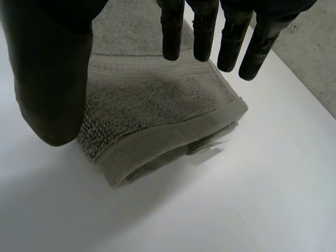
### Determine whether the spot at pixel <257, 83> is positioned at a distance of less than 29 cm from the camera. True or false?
False

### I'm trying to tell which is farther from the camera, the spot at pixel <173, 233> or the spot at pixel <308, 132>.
The spot at pixel <308, 132>, by depth.

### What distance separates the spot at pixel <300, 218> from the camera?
Maybe 24.3 cm.

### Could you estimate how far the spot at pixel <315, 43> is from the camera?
The depth is 54.2 cm.

